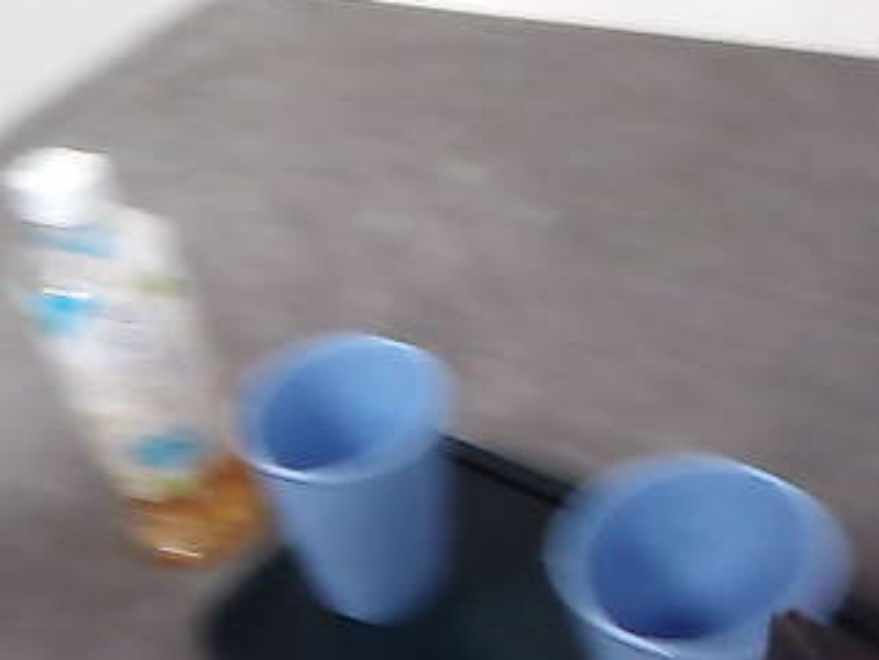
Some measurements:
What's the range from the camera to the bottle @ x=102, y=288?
roughly 0.496m

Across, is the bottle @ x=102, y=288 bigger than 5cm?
yes

